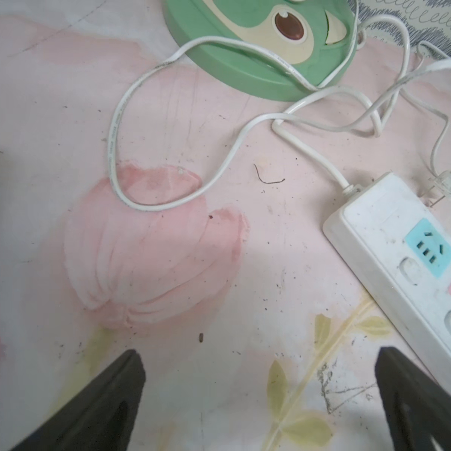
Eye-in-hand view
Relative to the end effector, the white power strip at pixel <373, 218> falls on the right.
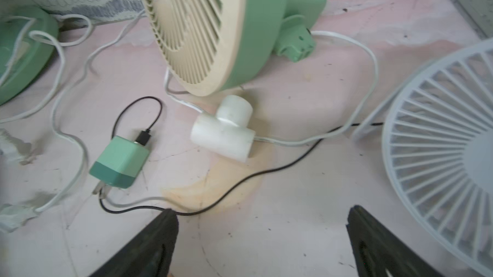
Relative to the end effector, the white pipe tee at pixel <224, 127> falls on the left.
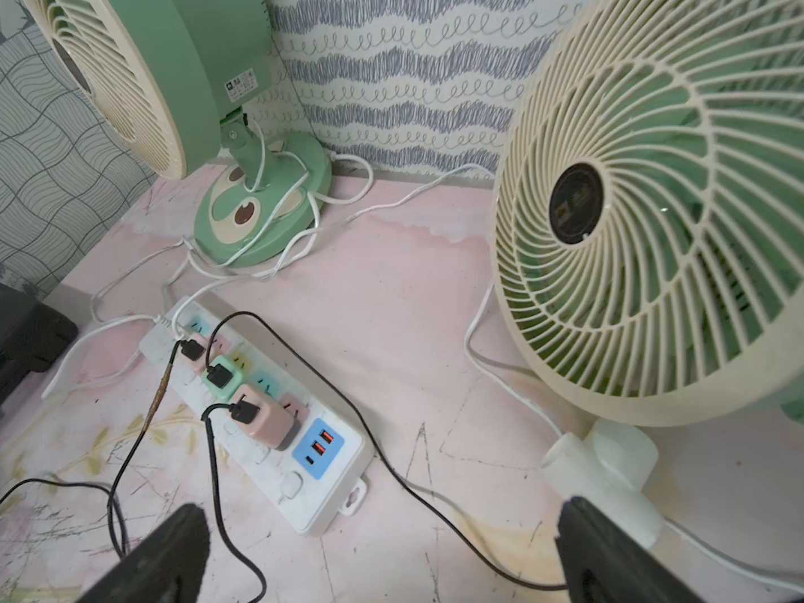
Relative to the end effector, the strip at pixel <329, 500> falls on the left.
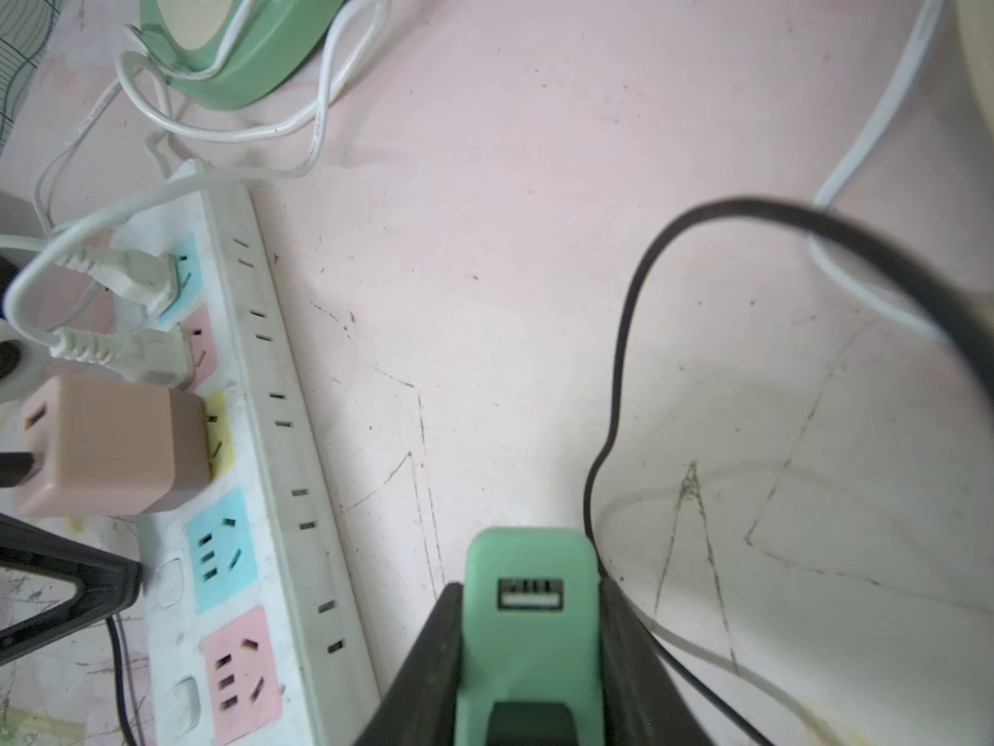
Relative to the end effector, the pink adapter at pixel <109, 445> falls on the left.
